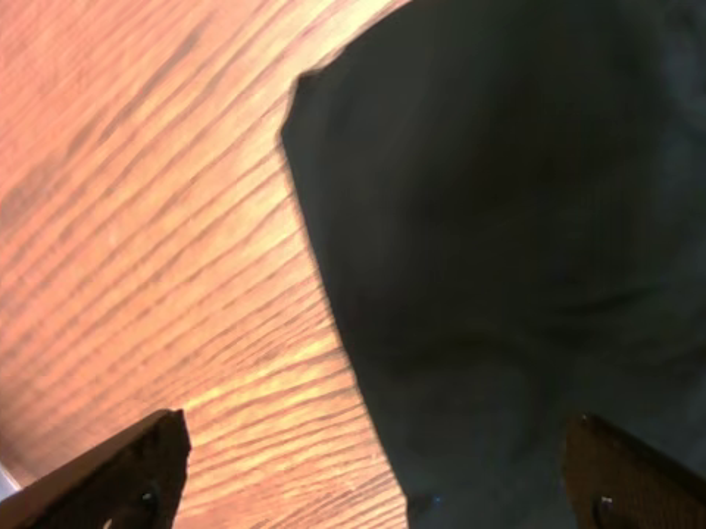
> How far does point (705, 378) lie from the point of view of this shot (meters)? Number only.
0.172
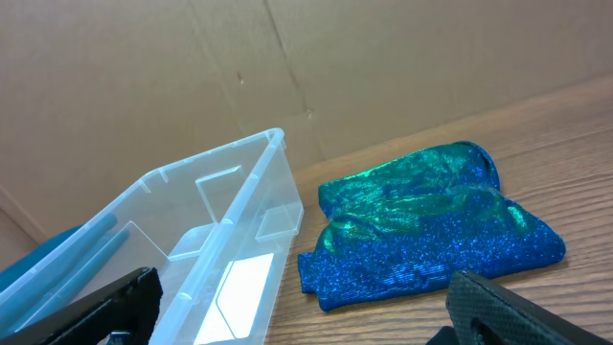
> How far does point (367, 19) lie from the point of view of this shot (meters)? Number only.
0.531
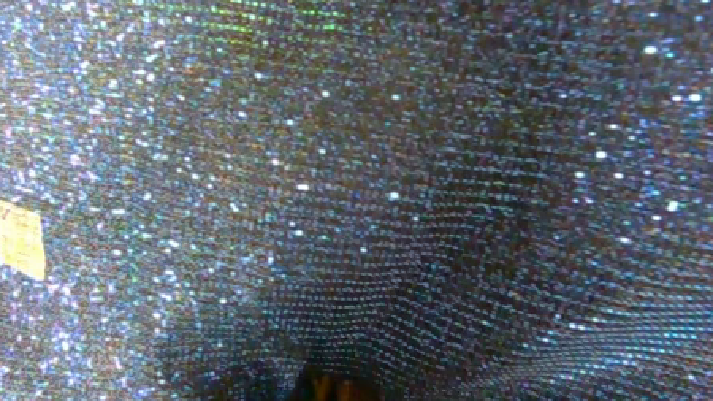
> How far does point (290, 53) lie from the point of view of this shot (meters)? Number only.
0.110
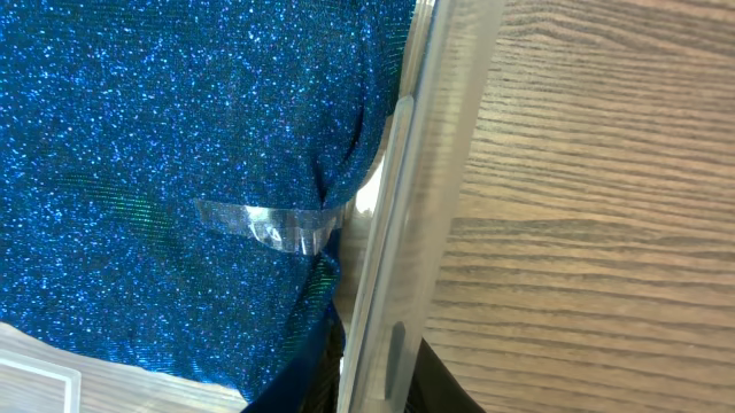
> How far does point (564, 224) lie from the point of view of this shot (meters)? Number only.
0.185
